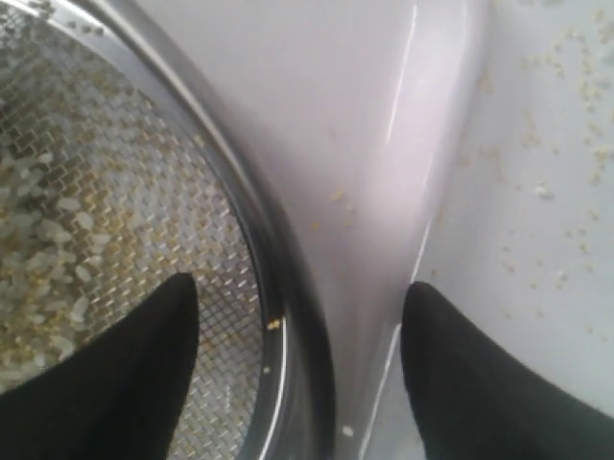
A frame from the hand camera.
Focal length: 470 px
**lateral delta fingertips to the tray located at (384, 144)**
Right by 2 centimeters.

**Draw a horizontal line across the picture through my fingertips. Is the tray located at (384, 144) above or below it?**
Above.

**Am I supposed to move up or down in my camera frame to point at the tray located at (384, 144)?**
Up.

